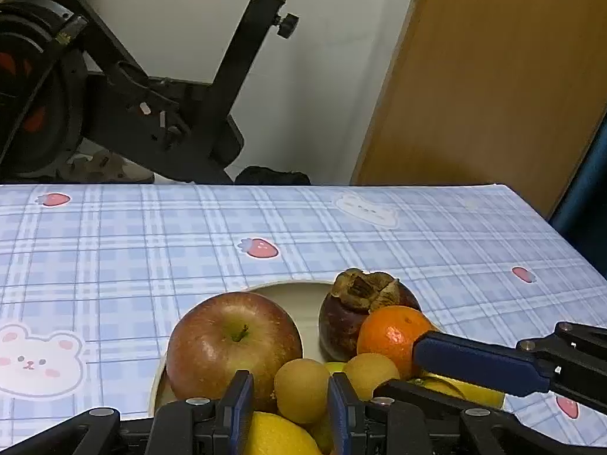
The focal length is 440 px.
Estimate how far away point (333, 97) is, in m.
1.125
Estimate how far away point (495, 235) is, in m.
0.443
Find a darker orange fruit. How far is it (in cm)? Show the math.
Location: (389, 332)
Edges: (362, 324), (413, 346)
Span in pixels = sqrt((413 - 362)**2 + (346 - 324)**2) = 56 px
Physical span ~ 2.5 cm
Depth = focal length * physical span / span in pixels = 440 * 2.5 / 56 = 19.6 cm
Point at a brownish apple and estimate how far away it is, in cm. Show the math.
Location: (229, 332)
Edges: (169, 339), (298, 357)
Span in pixels = sqrt((298 - 169)**2 + (357 - 339)**2) = 130 px
Physical span ~ 5.6 cm
Depth = focal length * physical span / span in pixels = 440 * 5.6 / 130 = 19.0 cm
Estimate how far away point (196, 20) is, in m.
1.009
